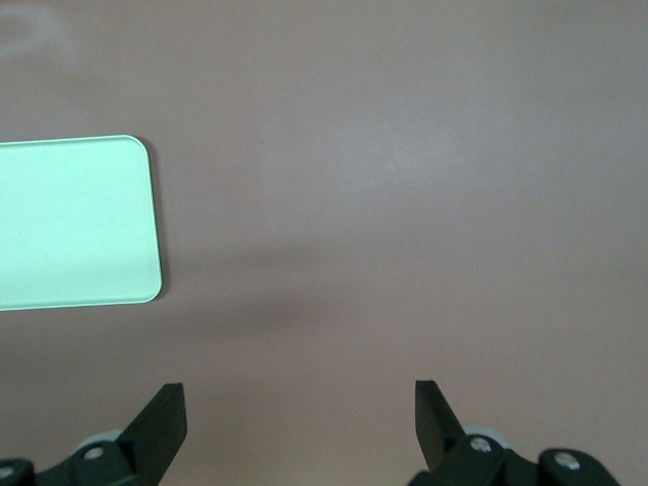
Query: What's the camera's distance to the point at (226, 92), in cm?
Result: 59.9 centimeters
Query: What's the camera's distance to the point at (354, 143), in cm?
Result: 60.6 centimeters
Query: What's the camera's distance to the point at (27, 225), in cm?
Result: 62.2 centimeters
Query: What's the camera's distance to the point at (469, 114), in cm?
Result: 59.8 centimeters
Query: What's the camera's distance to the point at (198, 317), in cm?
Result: 64.2 centimeters
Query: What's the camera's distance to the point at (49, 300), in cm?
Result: 63.7 centimeters
